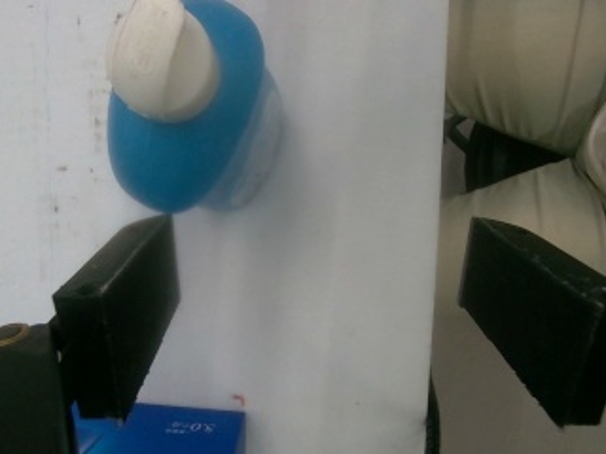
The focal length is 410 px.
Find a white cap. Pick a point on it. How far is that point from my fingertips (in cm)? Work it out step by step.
Where the fingertips would meet: pixel (316, 250), depth: about 11.2 cm
White cap: pixel (161, 70), depth: about 11.8 cm
Ahead = object depth - fingertip depth = 11.8 - 11.2 = 0.6 cm
Right of the fingertips: about -4.4 cm
Down from the fingertips: about -5.2 cm
Straight-line distance = sqrt(ahead^2 + right^2 + down^2) = sqrt(0.6^2 + (-4.4)^2 + (-5.2)^2) = 6.8 cm
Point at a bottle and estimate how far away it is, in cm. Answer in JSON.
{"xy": [196, 101], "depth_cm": 13.0}
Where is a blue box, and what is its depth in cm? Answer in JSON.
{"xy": [161, 430], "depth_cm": 29.0}
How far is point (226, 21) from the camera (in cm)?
14.2
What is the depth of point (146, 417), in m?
0.307
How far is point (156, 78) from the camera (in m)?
0.119
